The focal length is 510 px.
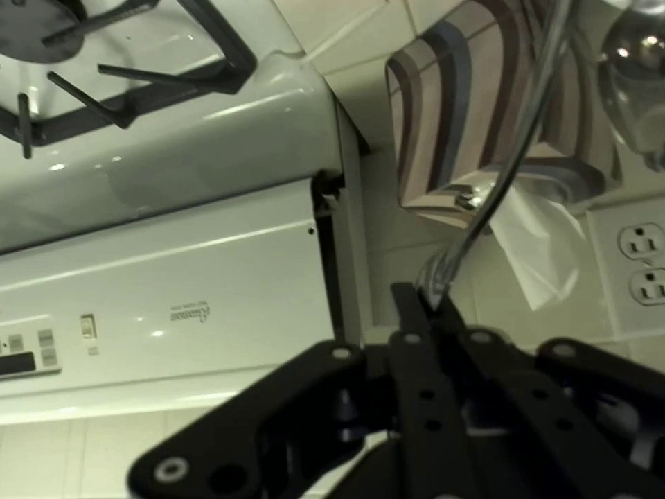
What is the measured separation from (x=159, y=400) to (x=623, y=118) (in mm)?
399

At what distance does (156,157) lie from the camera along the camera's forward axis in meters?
0.55

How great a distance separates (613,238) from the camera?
0.43 m

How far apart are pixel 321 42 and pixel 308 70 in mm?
36

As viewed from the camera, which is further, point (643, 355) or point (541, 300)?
point (643, 355)

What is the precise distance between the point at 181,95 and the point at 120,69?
5.7 cm

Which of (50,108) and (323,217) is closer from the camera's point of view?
(323,217)

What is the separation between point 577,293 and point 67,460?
57.0 cm

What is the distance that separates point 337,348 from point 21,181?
60.3 centimetres

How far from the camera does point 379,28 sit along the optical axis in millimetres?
383

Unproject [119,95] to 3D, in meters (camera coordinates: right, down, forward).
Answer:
(-0.189, -0.137, 0.452)

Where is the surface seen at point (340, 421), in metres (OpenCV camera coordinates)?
(0.002, 0.041, 0.122)

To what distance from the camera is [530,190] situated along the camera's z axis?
0.33 metres

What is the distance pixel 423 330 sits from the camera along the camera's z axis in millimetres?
132

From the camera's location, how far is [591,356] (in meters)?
0.12

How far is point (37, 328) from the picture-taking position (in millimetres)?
481

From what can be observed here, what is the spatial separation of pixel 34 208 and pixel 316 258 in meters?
0.45

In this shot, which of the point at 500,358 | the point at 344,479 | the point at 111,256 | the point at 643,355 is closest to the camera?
the point at 344,479

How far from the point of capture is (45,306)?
47.7 cm

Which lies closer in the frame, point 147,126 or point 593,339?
point 593,339

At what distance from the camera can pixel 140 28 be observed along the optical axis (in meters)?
0.39

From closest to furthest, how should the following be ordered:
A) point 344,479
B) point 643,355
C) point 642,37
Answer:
point 344,479 → point 642,37 → point 643,355

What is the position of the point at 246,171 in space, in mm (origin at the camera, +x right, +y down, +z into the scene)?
(-90, -82, 533)
